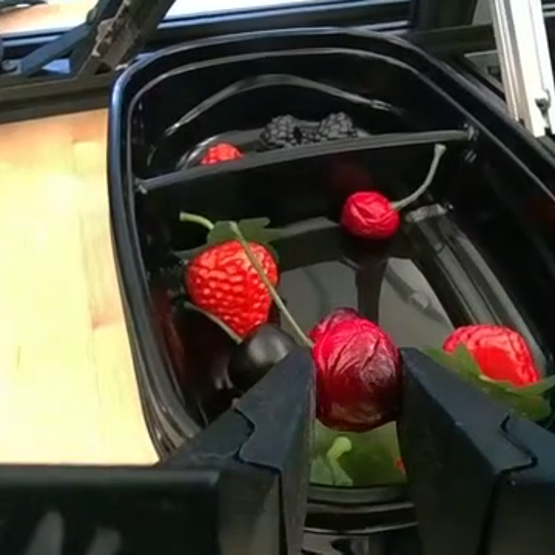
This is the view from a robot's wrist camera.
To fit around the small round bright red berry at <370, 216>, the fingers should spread 2.5cm.
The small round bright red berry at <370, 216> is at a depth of 21.4cm.
